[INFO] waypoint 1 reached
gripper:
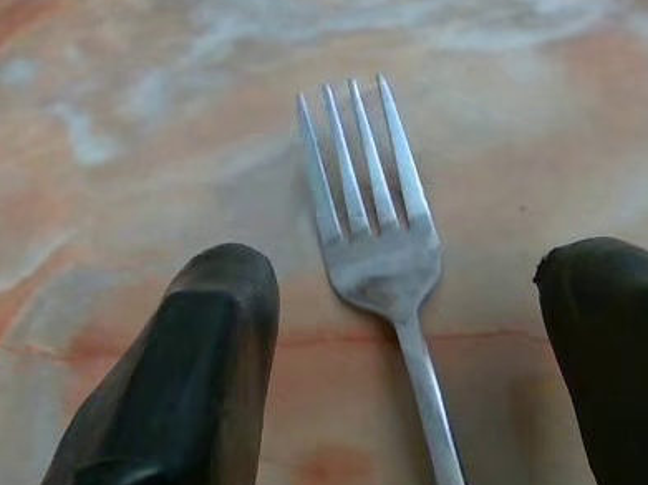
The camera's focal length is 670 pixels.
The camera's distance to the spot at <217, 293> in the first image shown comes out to 8cm.
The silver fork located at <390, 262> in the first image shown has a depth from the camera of 14cm.
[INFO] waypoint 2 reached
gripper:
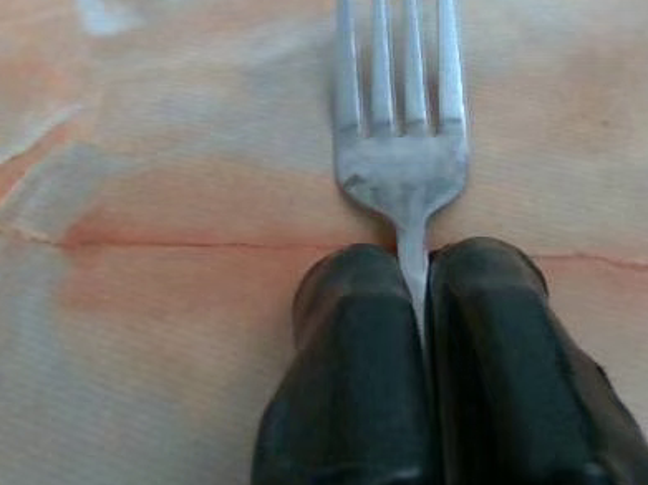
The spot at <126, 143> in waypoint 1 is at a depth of 18cm.
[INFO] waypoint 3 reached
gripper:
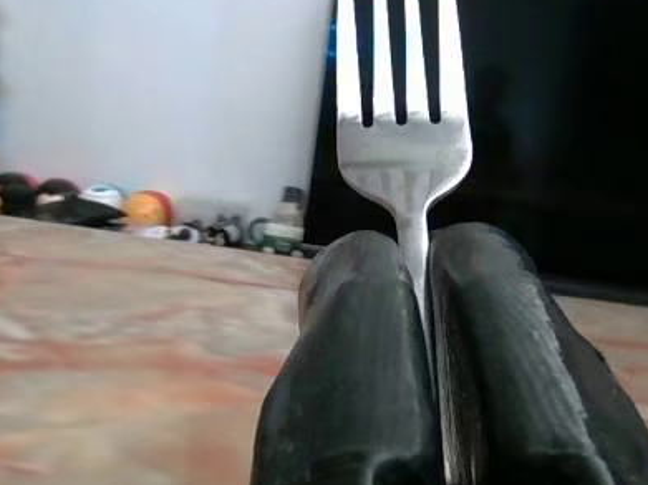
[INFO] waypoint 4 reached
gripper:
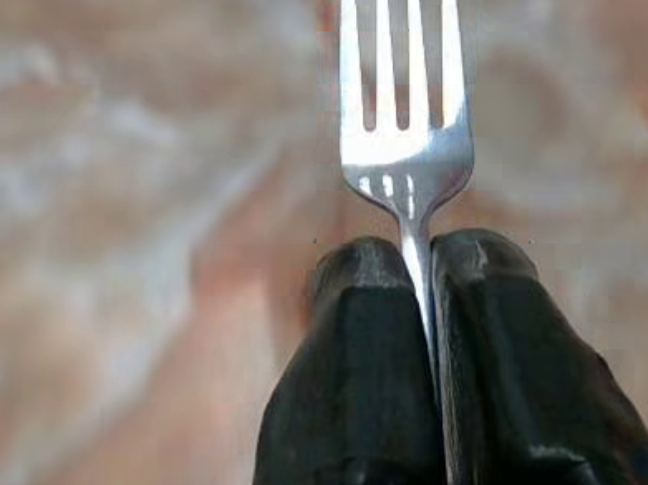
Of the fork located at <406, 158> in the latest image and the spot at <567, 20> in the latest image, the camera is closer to the fork located at <406, 158> in the latest image.
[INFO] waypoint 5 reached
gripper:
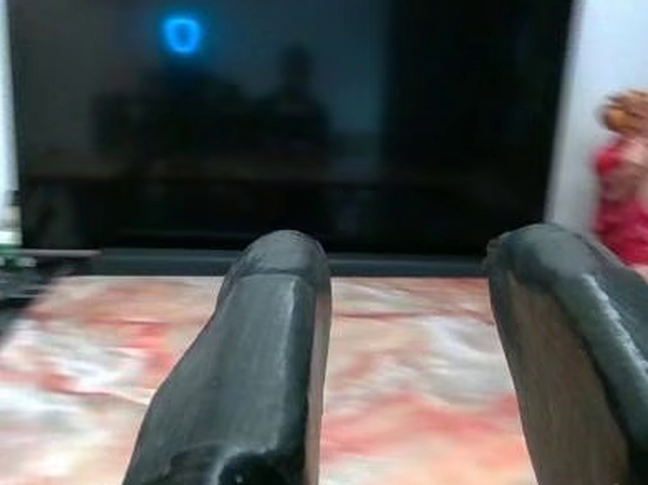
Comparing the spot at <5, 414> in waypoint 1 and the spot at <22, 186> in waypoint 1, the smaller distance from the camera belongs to the spot at <5, 414> in waypoint 1.
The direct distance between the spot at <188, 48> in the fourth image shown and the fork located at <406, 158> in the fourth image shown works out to 20cm.
